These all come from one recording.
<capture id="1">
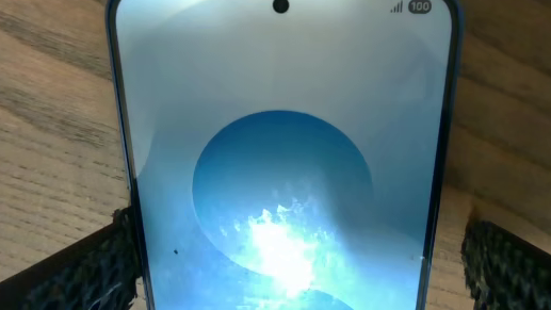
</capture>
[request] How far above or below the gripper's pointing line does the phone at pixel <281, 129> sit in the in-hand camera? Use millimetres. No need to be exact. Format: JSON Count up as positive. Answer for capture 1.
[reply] {"up_mm": 35}
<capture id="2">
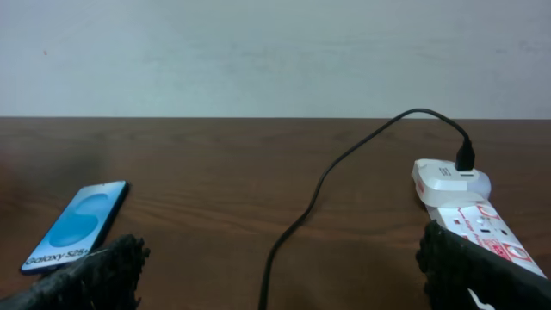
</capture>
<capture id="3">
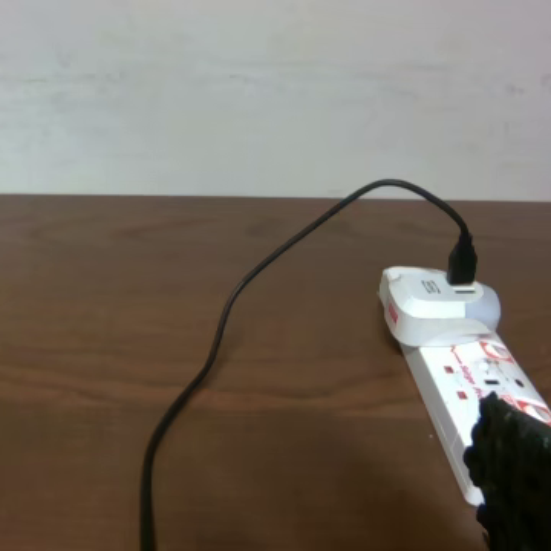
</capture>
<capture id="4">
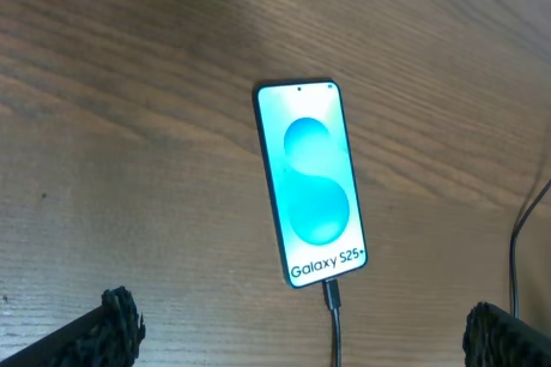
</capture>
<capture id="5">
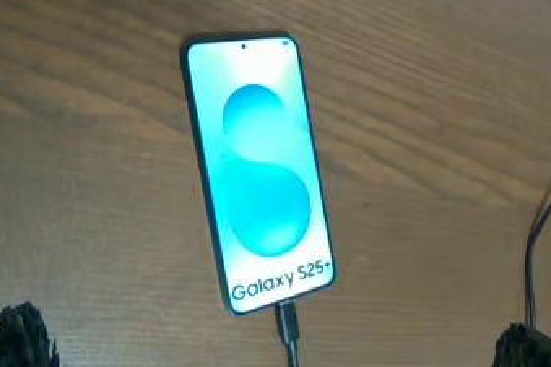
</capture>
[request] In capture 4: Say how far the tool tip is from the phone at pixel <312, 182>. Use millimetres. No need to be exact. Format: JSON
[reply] {"result_mm": 216}
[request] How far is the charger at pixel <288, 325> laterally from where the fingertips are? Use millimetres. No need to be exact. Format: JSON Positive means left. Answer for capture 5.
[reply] {"left_mm": -10}
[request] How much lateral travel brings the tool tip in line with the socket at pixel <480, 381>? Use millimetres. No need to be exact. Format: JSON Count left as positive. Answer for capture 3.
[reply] {"left_mm": -162}
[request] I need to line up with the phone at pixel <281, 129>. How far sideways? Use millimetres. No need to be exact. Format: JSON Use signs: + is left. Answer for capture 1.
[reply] {"left_mm": 5}
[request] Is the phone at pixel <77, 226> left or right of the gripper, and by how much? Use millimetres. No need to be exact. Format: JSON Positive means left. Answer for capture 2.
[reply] {"left_mm": 250}
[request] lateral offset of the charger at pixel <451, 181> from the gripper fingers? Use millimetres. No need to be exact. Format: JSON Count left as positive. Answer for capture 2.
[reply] {"left_mm": -195}
